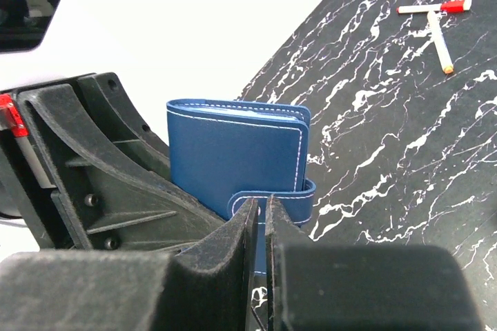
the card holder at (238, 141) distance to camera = 149 mm.
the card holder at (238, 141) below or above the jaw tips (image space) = Above.
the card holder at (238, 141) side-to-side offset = 11 mm to the left.
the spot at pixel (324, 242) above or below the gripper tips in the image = Below.
